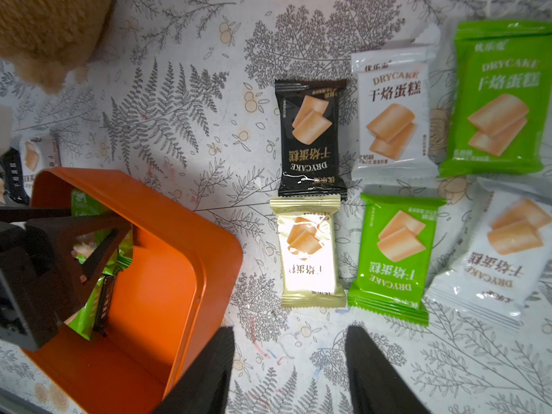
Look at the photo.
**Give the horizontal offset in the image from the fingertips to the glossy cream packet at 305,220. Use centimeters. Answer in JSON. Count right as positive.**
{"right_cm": 1.0}

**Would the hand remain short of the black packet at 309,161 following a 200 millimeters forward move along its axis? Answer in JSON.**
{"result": false}

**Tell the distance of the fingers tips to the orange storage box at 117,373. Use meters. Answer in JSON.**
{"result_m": 0.262}

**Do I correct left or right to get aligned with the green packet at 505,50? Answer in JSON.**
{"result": "right"}

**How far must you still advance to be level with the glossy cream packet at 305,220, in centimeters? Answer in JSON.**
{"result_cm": 8.6}

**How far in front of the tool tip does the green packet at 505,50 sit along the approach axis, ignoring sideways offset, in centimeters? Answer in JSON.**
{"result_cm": 9.3}

